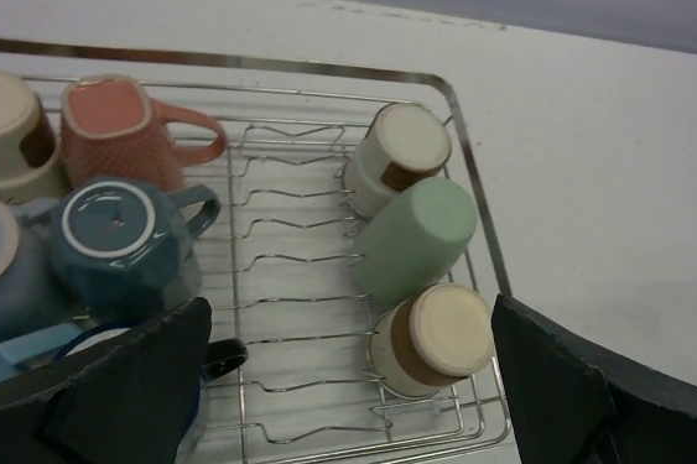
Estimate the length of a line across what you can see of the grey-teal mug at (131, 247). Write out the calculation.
Physical span ≈ 8.6 cm
Edges: (125, 319), (138, 181)
Span in pixels = √((138 − 125)² + (319 − 181)²) = 139 px
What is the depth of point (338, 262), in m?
0.445
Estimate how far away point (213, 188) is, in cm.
44.3
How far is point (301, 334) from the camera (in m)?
0.409
